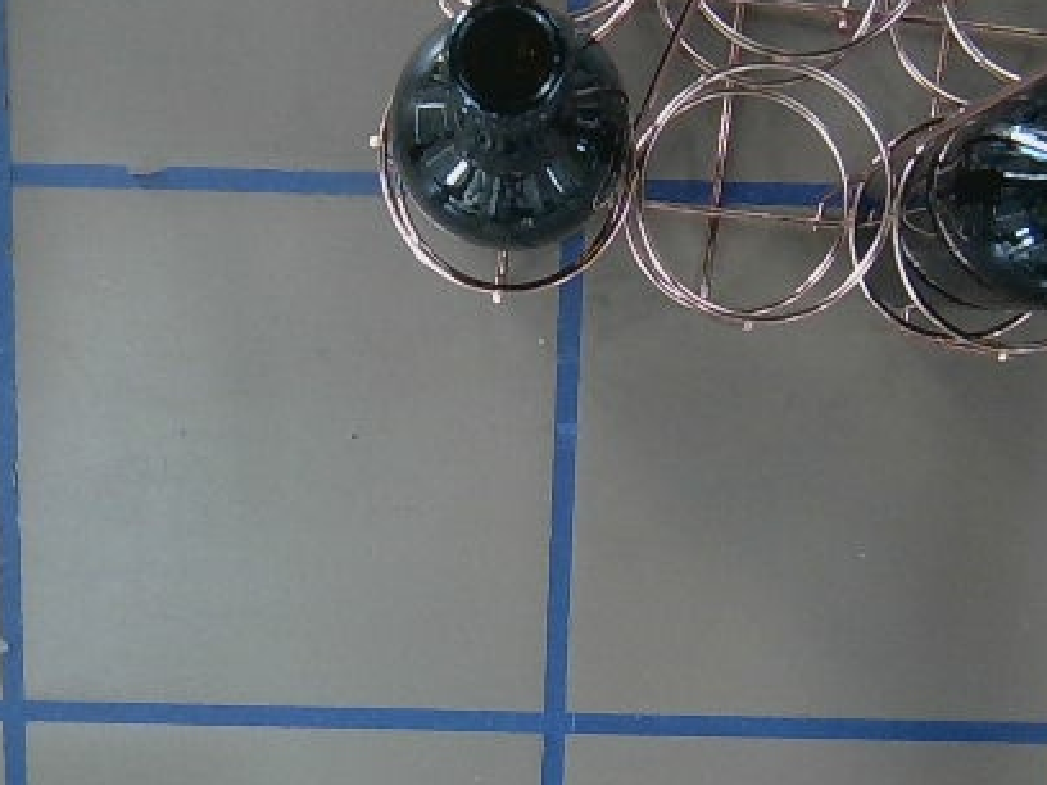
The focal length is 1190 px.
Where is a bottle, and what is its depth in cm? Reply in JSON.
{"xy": [511, 106], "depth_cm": 25.3}
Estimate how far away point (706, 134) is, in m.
0.501
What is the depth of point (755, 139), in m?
0.502
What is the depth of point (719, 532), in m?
0.526
